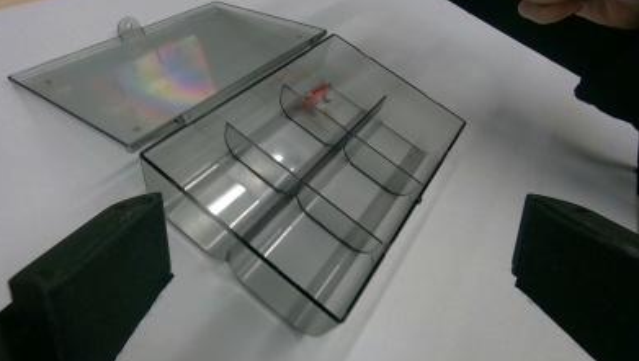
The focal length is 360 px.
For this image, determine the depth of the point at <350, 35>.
37.0 cm.
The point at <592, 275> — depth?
7.2 cm.
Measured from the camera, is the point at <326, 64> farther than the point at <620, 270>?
Yes.
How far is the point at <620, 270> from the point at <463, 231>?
20.5 cm.
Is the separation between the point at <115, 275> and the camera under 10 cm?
Yes.
